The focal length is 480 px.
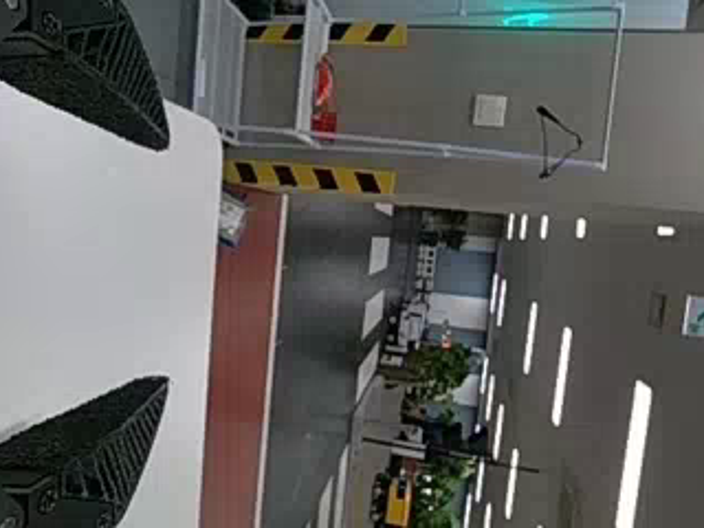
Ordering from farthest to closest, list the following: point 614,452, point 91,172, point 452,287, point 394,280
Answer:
point 452,287, point 394,280, point 614,452, point 91,172

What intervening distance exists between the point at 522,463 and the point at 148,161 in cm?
867.8

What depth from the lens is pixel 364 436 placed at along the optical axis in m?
6.86

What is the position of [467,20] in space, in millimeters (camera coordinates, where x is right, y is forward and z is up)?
(487, 1990, 1026)

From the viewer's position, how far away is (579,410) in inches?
206.87

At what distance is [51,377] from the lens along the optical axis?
32.4 centimetres

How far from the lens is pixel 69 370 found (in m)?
0.34

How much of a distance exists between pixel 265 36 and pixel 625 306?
391.1 cm

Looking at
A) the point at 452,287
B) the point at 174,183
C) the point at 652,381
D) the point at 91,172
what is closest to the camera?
the point at 91,172

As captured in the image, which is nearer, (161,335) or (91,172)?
(91,172)

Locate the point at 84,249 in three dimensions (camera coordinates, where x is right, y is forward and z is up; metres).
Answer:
(-0.193, 0.343, 0.010)

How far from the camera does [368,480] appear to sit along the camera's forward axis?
822.8 cm

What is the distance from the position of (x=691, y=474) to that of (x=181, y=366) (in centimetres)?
356.7

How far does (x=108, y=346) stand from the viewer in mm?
378

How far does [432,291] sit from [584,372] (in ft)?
28.78

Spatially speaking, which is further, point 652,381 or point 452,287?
point 452,287

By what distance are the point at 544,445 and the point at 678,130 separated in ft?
19.23

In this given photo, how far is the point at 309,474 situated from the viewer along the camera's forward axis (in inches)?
178.63

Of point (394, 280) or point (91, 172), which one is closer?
point (91, 172)

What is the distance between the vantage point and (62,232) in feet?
1.05

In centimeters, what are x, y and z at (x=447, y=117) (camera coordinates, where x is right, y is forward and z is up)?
(40.7, 201.4, 62.1)

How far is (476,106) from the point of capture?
77.63 inches

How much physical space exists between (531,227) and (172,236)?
9.61m
